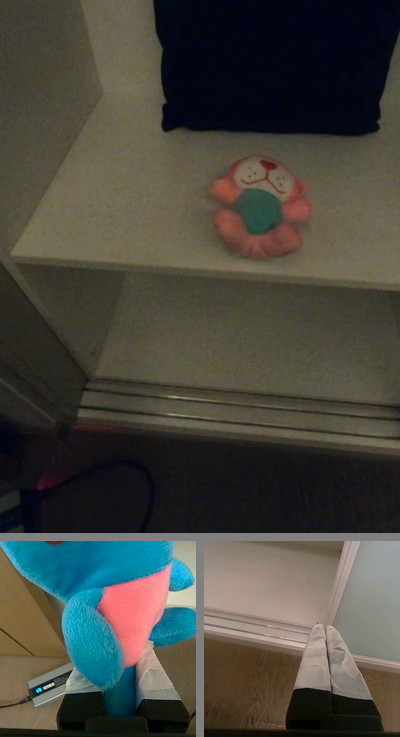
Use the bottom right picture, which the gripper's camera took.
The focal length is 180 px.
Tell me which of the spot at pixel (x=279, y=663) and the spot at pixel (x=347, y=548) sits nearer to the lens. spot at pixel (x=347, y=548)
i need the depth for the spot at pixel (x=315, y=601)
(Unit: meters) 0.745
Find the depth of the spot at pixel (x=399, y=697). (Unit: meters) 0.666
